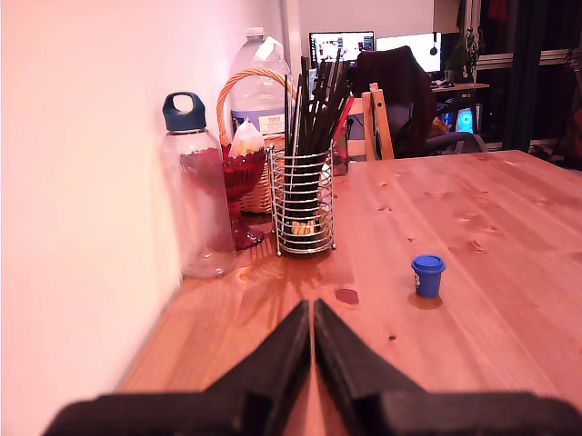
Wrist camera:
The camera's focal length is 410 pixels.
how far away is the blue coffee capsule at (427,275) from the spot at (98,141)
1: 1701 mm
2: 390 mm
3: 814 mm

2: 390 mm

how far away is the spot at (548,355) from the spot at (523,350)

22 mm

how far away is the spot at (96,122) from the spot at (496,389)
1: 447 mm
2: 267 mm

1: 447 mm

